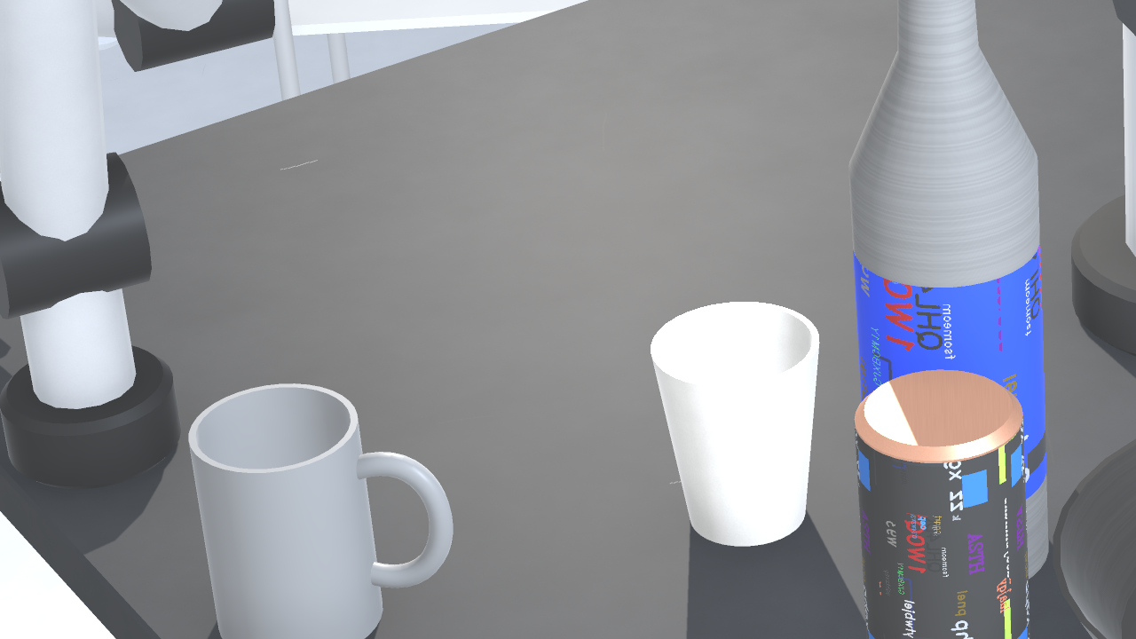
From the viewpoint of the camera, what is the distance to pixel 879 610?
59.50 inches

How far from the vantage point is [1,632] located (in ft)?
9.168

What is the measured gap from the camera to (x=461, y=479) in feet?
5.578

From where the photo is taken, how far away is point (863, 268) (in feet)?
5.027

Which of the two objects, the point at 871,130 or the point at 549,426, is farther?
the point at 549,426

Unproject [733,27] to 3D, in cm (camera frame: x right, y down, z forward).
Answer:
(9.1, -16.1, 208.3)

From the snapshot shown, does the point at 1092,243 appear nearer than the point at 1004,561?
No

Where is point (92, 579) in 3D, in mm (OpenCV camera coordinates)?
(-209, 115, 1666)

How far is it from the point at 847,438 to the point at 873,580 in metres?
0.201

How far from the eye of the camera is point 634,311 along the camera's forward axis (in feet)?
5.969

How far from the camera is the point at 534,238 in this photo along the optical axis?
1892mm

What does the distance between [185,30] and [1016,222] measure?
0.459 meters

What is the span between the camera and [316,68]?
3582 millimetres

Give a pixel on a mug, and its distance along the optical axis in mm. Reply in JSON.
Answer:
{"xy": [300, 515], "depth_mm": 1551}

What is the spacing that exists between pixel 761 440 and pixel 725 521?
0.155ft

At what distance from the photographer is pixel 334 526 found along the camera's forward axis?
156.2 cm

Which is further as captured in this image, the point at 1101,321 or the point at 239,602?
the point at 1101,321

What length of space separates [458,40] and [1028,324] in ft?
6.925
